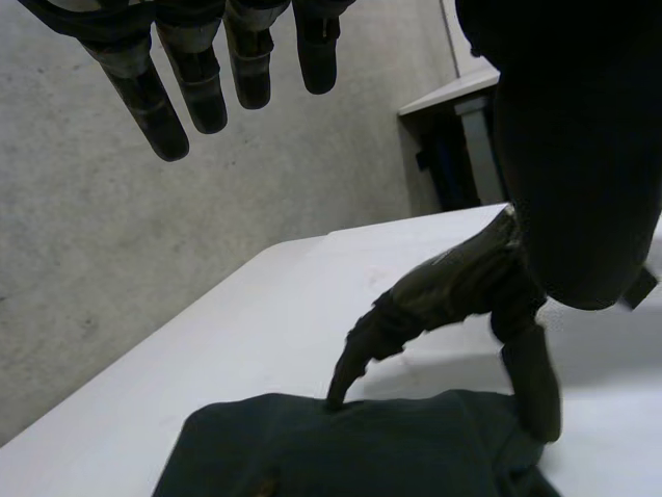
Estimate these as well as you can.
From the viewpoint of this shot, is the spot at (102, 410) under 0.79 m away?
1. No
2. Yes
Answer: 2
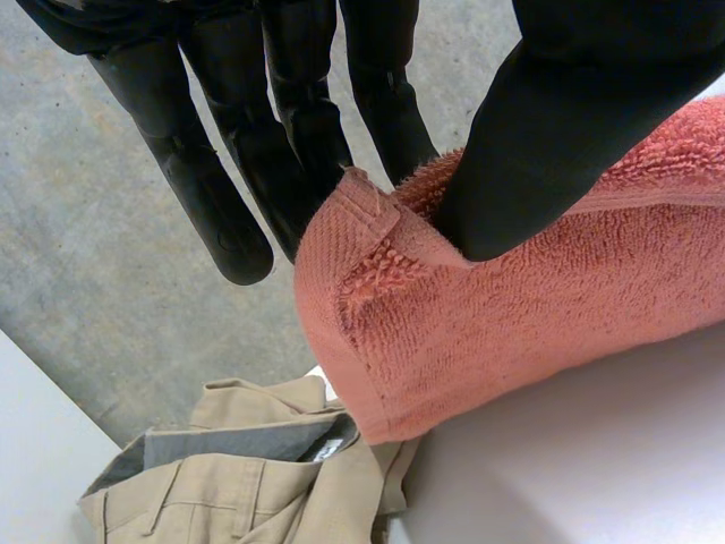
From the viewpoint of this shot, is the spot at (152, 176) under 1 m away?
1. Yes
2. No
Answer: 1
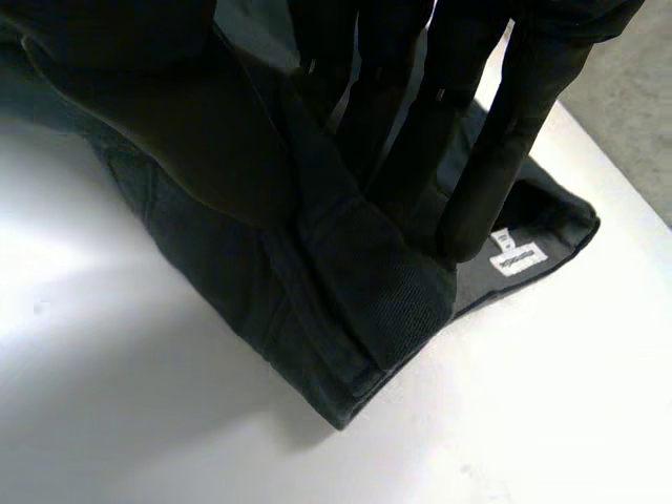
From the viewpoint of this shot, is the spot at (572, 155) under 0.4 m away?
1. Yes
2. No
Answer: 2
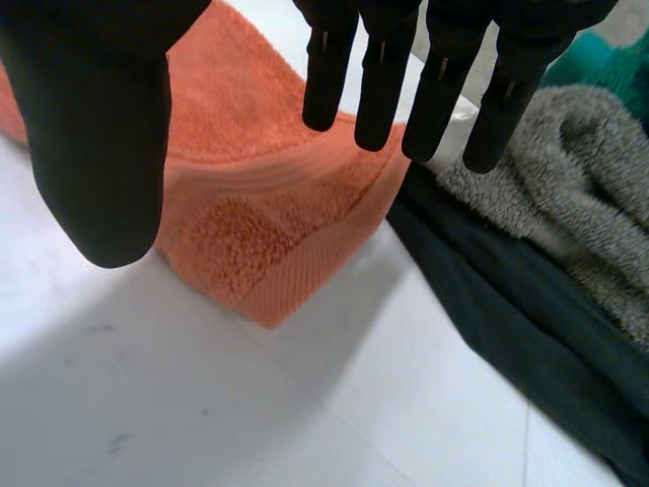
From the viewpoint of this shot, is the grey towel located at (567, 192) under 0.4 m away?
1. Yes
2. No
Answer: 1
